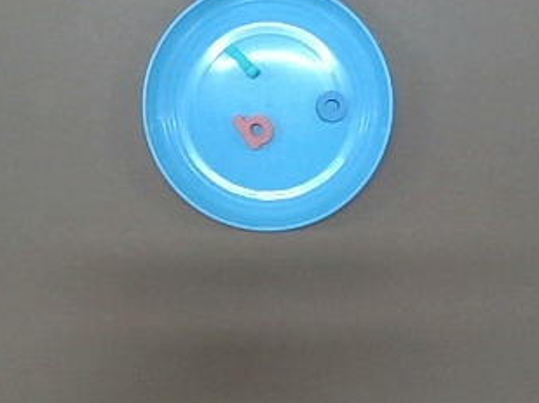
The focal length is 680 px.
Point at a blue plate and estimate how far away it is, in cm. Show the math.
Pixel: (208, 142)
Edges: (143, 105), (393, 105)
Size in the image = 393 - 143 = 250 px
Real size ~ 19.7 cm
Distance = focal length * real size / size in the image = 680 * 19.7 / 250 = 53.6 cm
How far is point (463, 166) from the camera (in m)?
0.559
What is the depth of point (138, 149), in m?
0.563
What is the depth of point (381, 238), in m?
0.568
